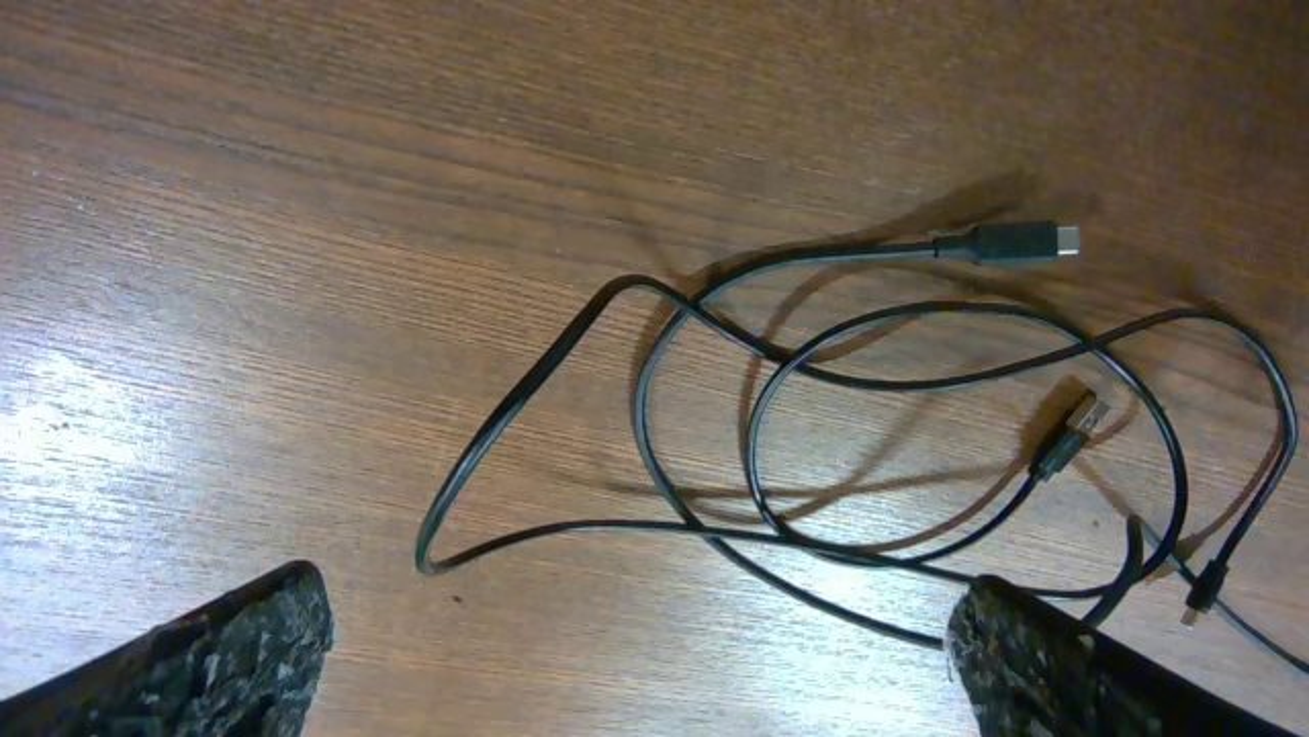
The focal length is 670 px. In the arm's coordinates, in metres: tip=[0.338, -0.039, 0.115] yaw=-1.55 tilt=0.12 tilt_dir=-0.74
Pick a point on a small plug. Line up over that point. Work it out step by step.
Small plug: pixel (1070, 437)
Spot straight below the gripper: (621, 333)
Offset right in the picture ~ 0.160 m
Offset up in the picture ~ -0.040 m
Picture right, in the arm's axes = (cos(yaw), sin(yaw)) = (cos(-1.55), sin(-1.55)) = (0.021, -1.000)
Picture up, in the arm's axes = (-sin(yaw), cos(yaw)) = (1.000, 0.021)
Move = offset right * picture right + offset up * picture up = 0.160 * (0.021, -1.000) + (-0.040) * (1.000, 0.021) = (-0.037, -0.161) m
Target = tip + move = (0.338, -0.039) + (-0.037, -0.161) = (0.301, -0.200) m
Distance to move = sqrt((-0.037)**2 + (-0.161)**2) = 0.165 m
Lined up already (within 0.02 m)? 0.165 >= 0.02, so no
